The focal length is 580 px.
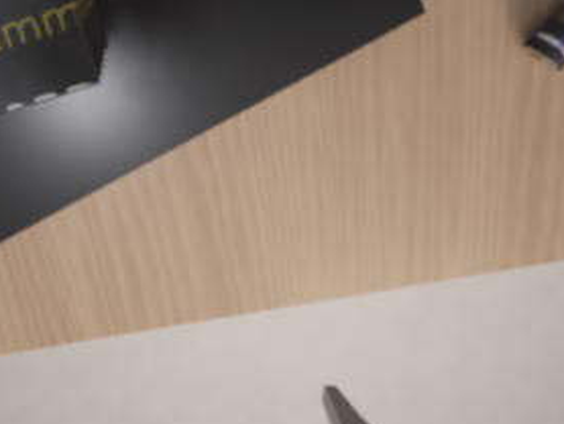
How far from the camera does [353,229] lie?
309mm

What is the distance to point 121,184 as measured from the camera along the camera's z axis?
268mm

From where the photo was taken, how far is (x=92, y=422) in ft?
4.672

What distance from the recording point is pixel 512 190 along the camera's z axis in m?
0.319

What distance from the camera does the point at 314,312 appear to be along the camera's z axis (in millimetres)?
1412

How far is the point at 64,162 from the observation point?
0.833 feet

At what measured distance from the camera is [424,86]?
0.282 meters

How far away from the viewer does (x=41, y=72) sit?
0.553ft
